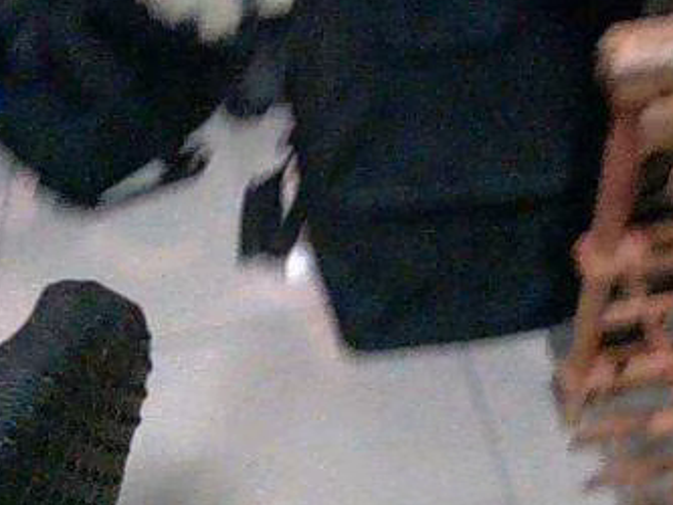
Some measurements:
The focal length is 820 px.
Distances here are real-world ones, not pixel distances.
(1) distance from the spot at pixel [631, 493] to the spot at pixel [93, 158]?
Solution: 70.1 cm or so.
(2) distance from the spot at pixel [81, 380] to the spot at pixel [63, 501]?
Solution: 1.1 cm or so.
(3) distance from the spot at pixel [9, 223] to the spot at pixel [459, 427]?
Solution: 61.7 cm or so.
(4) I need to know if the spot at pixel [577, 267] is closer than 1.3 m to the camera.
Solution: yes
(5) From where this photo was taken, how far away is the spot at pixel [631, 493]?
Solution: The camera is 72.6 cm from the spot at pixel [631, 493].
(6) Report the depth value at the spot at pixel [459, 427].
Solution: The depth is 79.6 cm.
